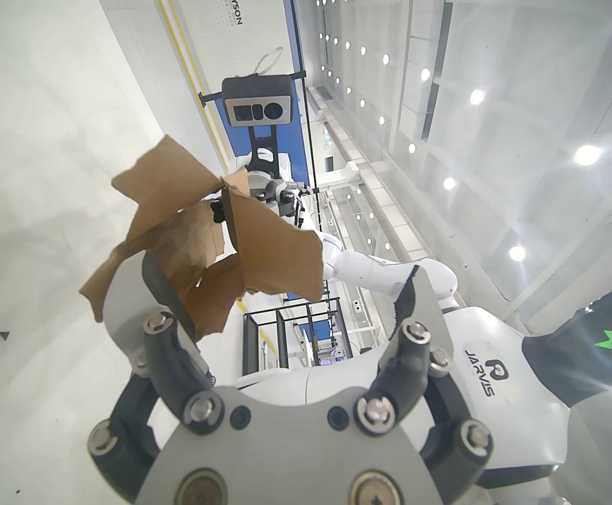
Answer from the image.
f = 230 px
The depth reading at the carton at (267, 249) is 0.4 ft.
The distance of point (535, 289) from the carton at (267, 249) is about 16.7 ft.
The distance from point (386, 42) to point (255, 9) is 14.8 ft.
